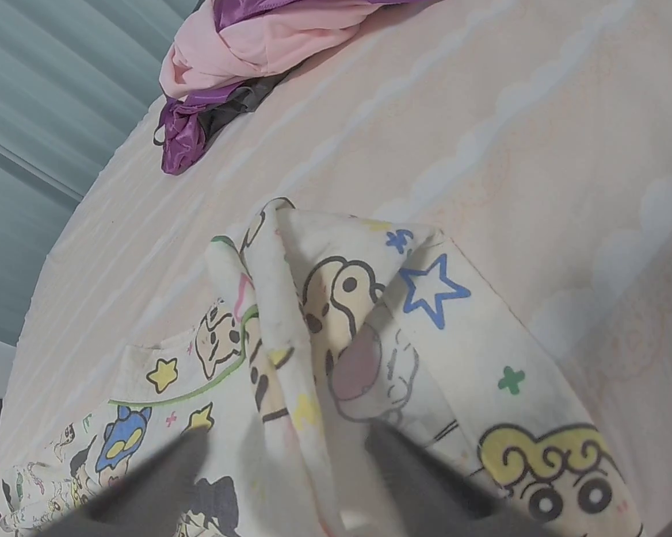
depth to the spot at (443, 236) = 115 millimetres
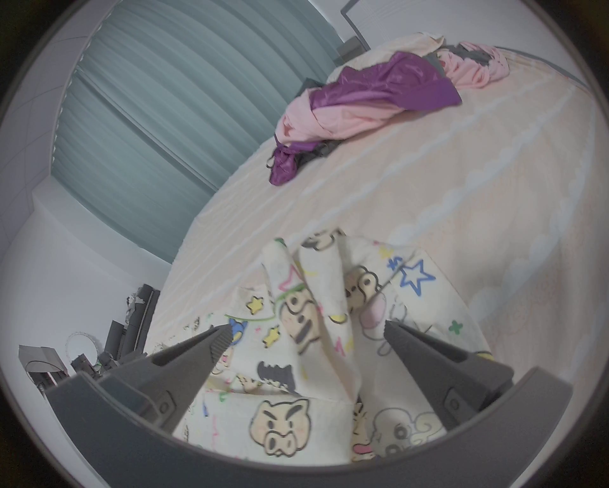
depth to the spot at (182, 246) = 1001 millimetres
